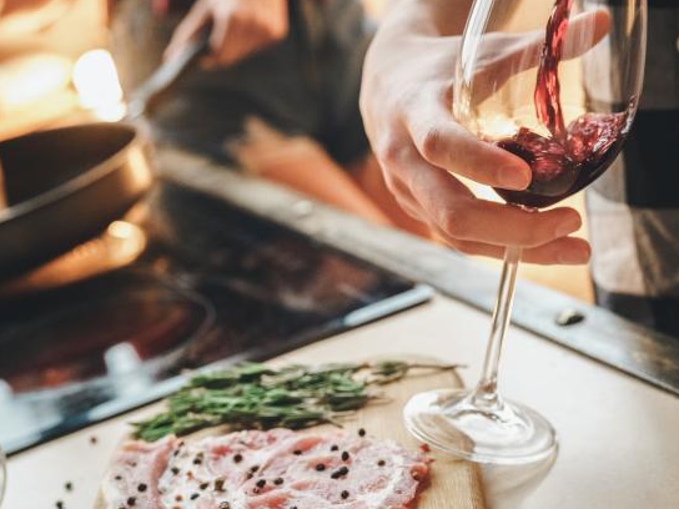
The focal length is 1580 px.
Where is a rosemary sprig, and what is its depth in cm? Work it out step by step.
Position in the image: (273, 396)
Endpoints: (136, 423), (453, 366)
Span in the image = √((453 − 136)² + (423 − 366)²) = 322 px
Real span ≈ 14.2 cm
Distance from the camera = focal length × real span ÷ span in the image = 1580 × 14.2 ÷ 322 = 69.7 cm
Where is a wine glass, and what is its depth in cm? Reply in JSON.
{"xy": [547, 146], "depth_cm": 63.3}
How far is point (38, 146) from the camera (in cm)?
100.4
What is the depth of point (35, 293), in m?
0.872
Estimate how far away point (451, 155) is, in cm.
62.1
